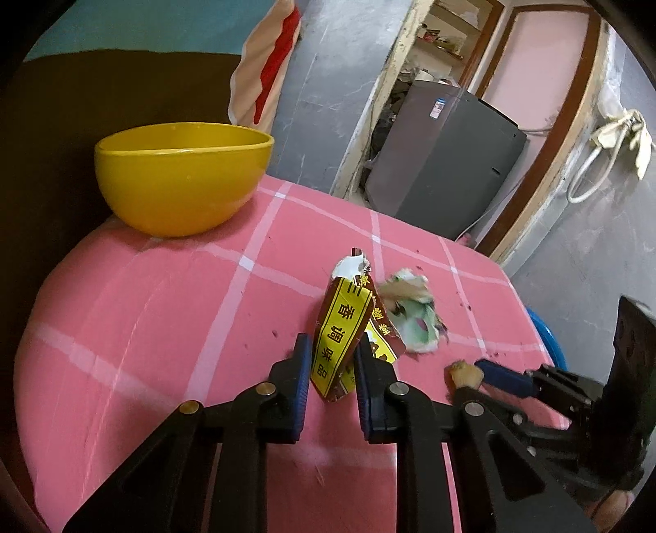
For this image, determine the depth of the yellow wrapper at (342, 328).
about 11.2 cm
What's the distance between pixel (522, 248) and the worktop at (164, 308)?
about 111.7 cm
Distance between pixel (234, 269) and the yellow wrapper at (342, 328) please
about 8.2 cm
I'd like to know which is nearer the camera: the worktop at (164, 308) or pixel (234, 269).
the worktop at (164, 308)
Out of pixel (271, 378) and pixel (527, 395), which one is the farther away?
pixel (527, 395)
Say the depth of pixel (522, 248).
about 79.6 cm
Distance from camera: which is greater, pixel (308, 158) or pixel (476, 197)?
pixel (476, 197)
